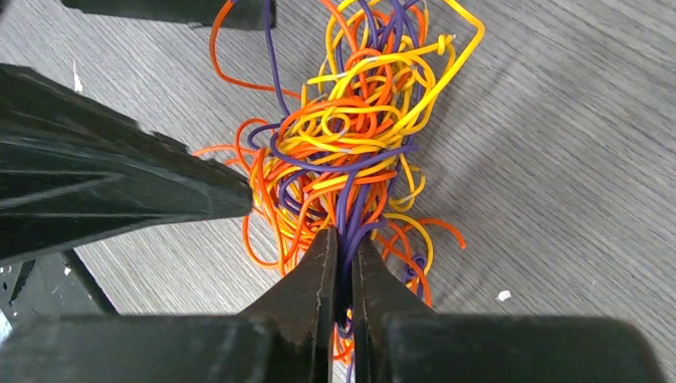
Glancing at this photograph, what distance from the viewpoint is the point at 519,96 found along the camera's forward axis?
0.482 feet

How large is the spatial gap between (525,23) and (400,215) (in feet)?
0.259

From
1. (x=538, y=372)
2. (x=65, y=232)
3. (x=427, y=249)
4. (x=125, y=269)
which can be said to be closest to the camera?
(x=538, y=372)

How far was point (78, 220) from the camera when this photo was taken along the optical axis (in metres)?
0.120

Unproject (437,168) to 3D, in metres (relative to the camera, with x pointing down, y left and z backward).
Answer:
(-0.009, -0.038, -0.165)

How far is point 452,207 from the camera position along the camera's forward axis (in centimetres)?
16.4

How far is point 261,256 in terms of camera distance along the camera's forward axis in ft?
0.708

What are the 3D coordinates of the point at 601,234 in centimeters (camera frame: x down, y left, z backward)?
(1.4, -8.7, -13.9)

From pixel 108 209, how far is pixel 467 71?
0.124 metres

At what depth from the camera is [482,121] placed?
0.506 feet

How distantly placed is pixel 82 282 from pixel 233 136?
17.6cm

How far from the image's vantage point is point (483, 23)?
150 millimetres

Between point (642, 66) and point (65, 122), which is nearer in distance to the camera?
point (65, 122)

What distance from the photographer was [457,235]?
16.2 centimetres

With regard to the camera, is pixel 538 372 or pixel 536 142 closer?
pixel 538 372

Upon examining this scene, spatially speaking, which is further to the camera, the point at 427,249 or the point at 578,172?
the point at 427,249

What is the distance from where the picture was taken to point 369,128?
0.444ft

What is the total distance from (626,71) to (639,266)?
62 mm

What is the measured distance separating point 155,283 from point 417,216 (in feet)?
0.570

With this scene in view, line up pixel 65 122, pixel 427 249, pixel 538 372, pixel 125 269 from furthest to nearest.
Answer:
1. pixel 125 269
2. pixel 427 249
3. pixel 65 122
4. pixel 538 372

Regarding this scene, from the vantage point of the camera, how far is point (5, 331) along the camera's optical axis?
36.4 centimetres

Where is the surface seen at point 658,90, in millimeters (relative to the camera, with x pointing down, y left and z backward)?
(-30, -97, -126)

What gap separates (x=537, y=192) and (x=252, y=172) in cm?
10.0
